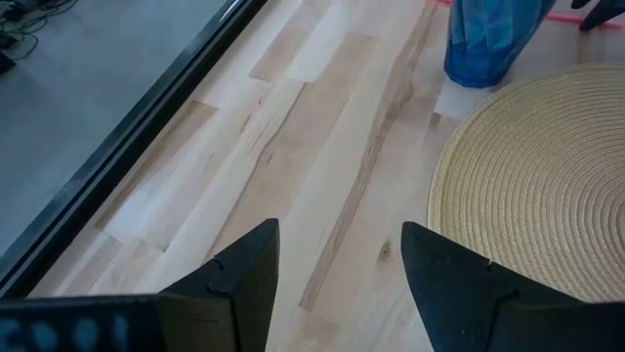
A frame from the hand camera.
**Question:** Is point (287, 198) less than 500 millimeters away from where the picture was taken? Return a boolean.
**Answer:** True

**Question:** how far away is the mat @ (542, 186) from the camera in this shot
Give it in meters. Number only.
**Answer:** 0.267

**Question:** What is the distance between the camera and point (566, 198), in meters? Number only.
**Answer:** 0.260

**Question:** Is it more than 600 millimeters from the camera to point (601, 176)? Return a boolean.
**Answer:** False

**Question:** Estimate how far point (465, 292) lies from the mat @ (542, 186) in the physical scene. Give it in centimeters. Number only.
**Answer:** 25.5

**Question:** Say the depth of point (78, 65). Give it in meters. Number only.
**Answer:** 1.938

